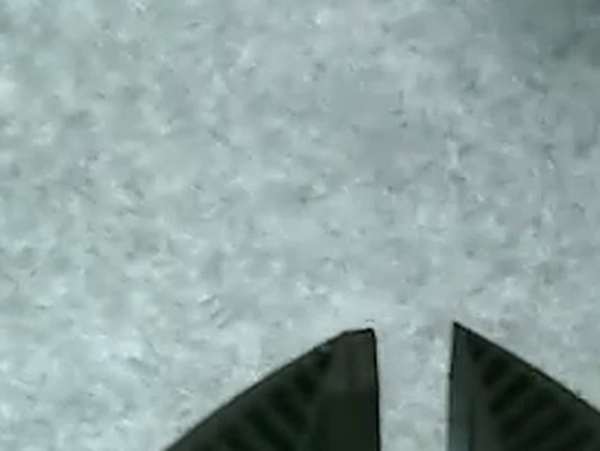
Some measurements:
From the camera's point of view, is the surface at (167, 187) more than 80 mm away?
yes
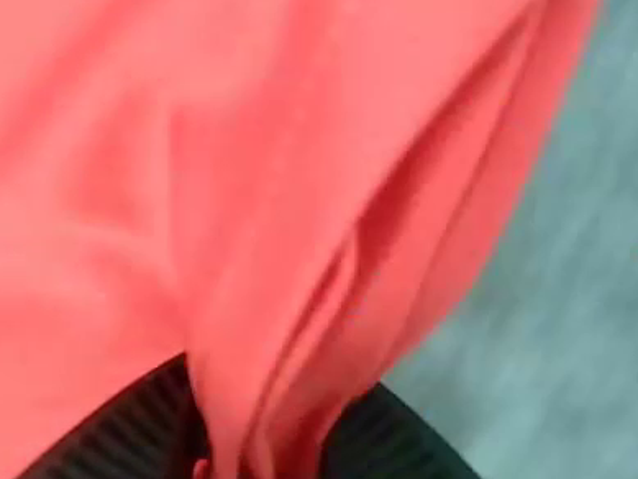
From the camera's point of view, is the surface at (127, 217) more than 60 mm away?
yes
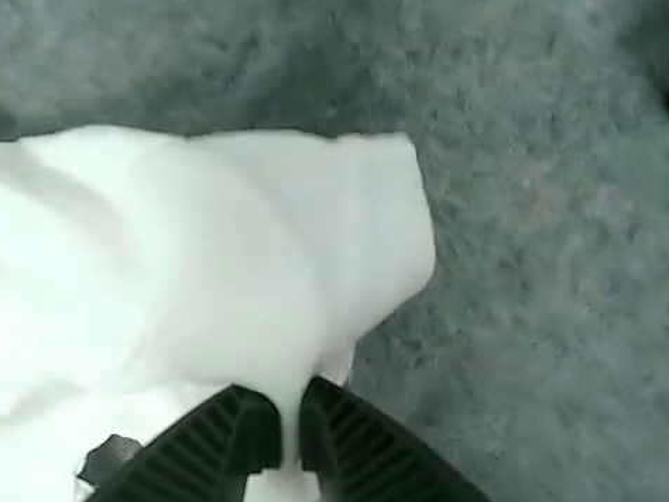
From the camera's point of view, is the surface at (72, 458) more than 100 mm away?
yes
